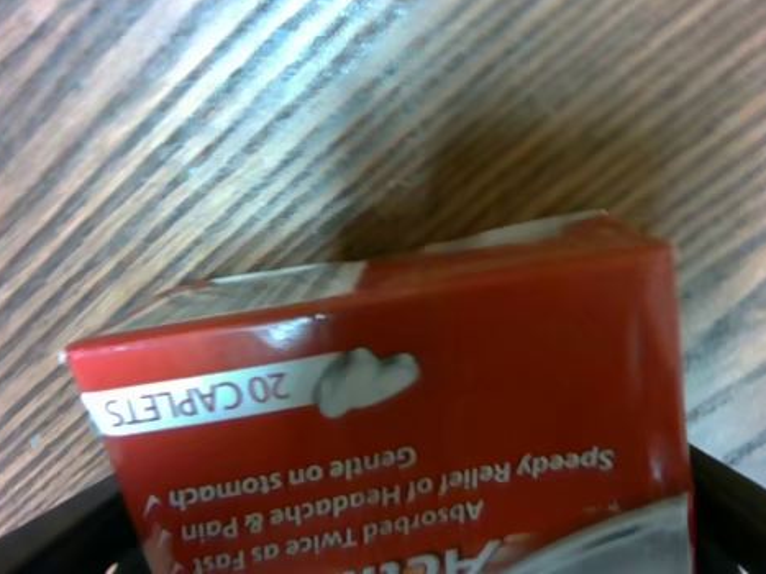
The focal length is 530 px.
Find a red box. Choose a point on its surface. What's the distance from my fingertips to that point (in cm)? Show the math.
Where the fingertips would meet: at (419, 471), depth ≈ 9.5 cm
Red box: at (391, 412), depth ≈ 5.9 cm
Ahead = object depth - fingertip depth = 5.9 - 9.5 = -3.6 cm
Right of the fingertips ≈ -0.3 cm
Down from the fingertips ≈ -2.0 cm
Total distance = √(ahead² + right² + down²) = √((-3.6)² + (-0.3)² + (-2.0)²) = 4.1 cm
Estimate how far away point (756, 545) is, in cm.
6.6
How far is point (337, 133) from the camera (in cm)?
8.2
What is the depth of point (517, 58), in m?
0.079
